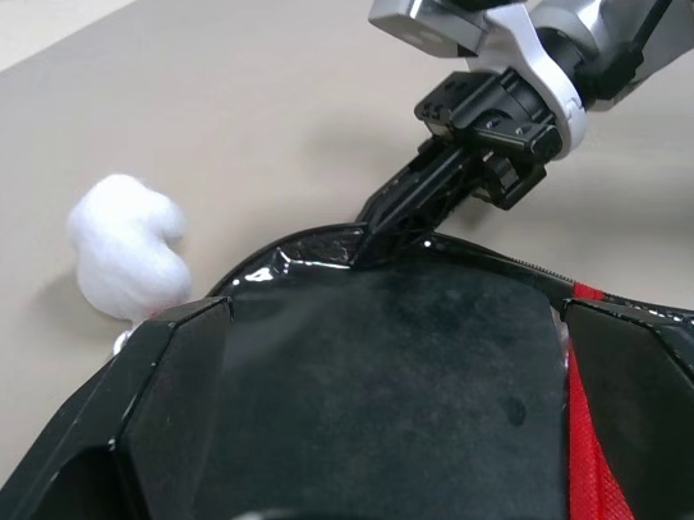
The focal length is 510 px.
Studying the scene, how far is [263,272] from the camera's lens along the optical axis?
0.25 meters

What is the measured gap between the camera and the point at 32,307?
244mm

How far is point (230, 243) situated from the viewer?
272 mm

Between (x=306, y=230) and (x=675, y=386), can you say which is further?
(x=306, y=230)

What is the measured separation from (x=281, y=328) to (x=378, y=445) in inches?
2.72

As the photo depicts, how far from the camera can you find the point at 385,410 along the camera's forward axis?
0.659 ft

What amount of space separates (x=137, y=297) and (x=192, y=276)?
31mm

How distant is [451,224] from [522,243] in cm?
3.9

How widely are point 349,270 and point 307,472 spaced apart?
0.343 ft

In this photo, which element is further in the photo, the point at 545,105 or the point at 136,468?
the point at 545,105

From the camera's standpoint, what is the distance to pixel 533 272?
0.24 m

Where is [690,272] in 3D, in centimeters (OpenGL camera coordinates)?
(17.3, -0.6, -24.6)

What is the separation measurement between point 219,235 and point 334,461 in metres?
0.14

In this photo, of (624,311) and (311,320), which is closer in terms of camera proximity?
(624,311)

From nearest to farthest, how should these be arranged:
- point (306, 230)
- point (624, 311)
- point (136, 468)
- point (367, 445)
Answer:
point (136, 468), point (624, 311), point (367, 445), point (306, 230)

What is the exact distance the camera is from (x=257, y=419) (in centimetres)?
19.9

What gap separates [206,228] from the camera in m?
0.28

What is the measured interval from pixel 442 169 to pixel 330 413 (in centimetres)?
12.1

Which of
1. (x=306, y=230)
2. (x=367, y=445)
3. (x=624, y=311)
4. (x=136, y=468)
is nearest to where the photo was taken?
(x=136, y=468)

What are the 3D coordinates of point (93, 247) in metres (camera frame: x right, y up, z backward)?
(-0.113, 0.006, -0.226)

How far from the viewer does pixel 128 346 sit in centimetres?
7.2

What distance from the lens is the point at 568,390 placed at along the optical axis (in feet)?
0.67

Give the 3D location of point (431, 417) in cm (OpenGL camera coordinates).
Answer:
(3.4, -6.3, -19.8)
